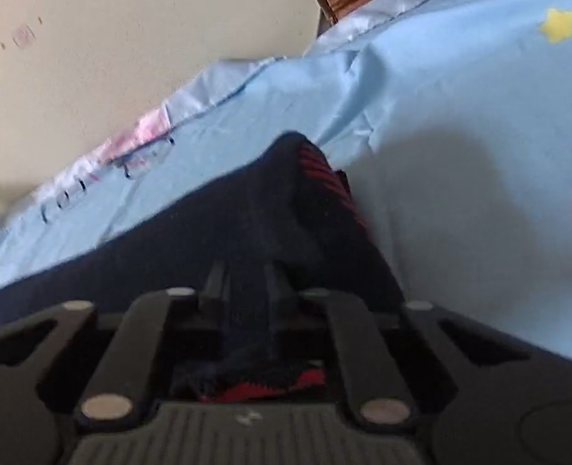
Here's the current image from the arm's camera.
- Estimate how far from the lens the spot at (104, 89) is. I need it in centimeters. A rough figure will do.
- Approximately 60 centimeters.
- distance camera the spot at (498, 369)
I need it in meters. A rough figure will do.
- About 0.07 meters.
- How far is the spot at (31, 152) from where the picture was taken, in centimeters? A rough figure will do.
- The depth is 65 centimeters.
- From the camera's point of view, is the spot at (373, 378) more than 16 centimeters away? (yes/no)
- no
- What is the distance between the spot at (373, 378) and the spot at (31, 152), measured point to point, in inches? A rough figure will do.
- About 29 inches, straight-line.
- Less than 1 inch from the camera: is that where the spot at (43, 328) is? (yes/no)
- no
